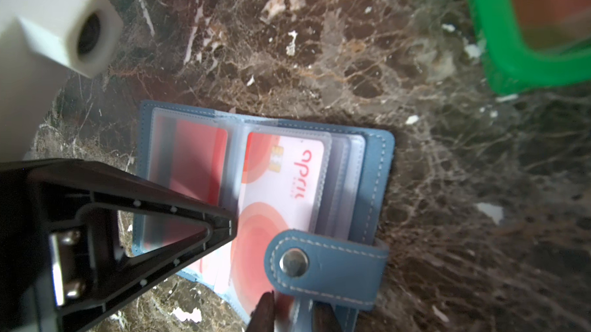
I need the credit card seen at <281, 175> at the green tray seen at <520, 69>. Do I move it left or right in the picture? right
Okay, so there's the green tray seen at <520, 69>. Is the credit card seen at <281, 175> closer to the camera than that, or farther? farther
